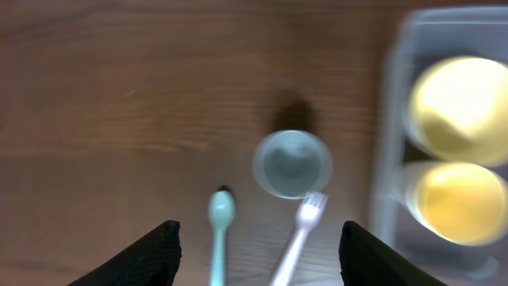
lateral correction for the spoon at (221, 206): left
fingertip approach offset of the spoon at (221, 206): 22.5 centimetres
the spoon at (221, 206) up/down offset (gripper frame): 17.5 centimetres down
